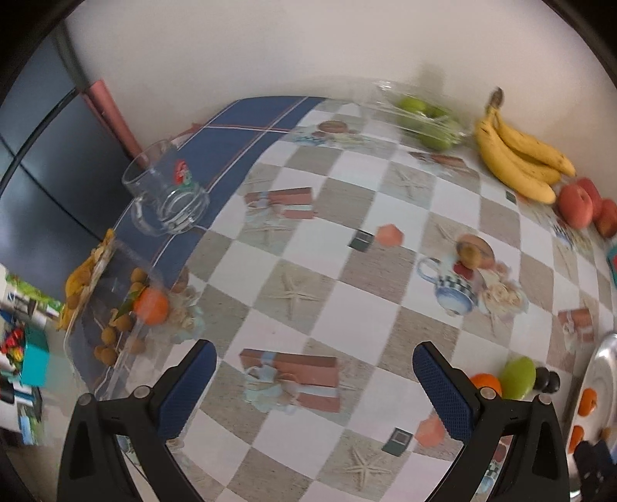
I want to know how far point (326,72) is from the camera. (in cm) Maybe 36 cm.
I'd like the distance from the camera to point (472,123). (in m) Roughly 0.24 m.
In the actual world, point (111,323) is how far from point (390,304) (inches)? Roughly 14 in.
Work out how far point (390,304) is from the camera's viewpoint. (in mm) Close to 213 mm.
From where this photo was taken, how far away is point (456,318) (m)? Estimated at 0.20 m.
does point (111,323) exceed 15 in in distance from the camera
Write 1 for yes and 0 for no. 0
